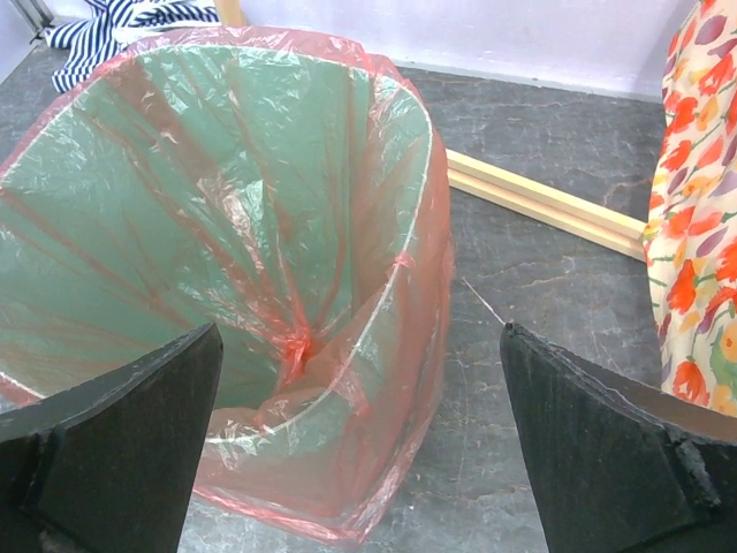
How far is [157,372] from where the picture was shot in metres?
0.10

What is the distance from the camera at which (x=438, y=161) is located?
0.24m

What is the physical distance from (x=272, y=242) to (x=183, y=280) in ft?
0.23

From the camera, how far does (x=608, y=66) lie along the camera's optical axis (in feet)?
1.97

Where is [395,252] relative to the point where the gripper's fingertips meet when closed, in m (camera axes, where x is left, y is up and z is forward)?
(-0.014, 0.027, 0.064)

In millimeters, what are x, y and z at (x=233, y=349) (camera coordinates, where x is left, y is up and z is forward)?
(106, -57, 389)

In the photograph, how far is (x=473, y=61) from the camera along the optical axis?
0.64 m

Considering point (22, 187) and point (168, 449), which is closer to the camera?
point (168, 449)

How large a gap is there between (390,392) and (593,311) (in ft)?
1.08

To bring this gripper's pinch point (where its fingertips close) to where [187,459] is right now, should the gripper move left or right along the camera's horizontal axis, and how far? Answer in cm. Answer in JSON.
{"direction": "left", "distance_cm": 4.1}

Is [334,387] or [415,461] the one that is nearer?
[334,387]

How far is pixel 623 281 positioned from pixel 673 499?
0.46m

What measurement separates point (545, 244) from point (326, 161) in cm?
28.1

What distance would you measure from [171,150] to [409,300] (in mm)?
215

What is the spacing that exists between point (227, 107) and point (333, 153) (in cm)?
7.4

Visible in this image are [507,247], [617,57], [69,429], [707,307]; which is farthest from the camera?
[617,57]

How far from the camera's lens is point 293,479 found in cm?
19.7

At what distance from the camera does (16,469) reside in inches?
2.42

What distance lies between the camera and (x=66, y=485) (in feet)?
0.23

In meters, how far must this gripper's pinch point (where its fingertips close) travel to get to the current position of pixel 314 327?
0.26

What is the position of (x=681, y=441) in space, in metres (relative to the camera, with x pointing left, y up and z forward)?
(-0.041, -0.022, 0.066)

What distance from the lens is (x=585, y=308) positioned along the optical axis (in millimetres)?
470

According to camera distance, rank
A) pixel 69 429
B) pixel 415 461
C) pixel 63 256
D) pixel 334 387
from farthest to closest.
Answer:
pixel 415 461
pixel 63 256
pixel 334 387
pixel 69 429

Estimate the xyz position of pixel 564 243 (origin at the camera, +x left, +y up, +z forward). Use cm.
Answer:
(-19.9, 3.3, 50.5)

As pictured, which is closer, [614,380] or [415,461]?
[614,380]

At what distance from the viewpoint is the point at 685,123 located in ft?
1.52

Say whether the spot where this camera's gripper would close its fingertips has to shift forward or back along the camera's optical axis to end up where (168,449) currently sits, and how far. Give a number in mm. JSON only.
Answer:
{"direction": "back", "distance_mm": 41}
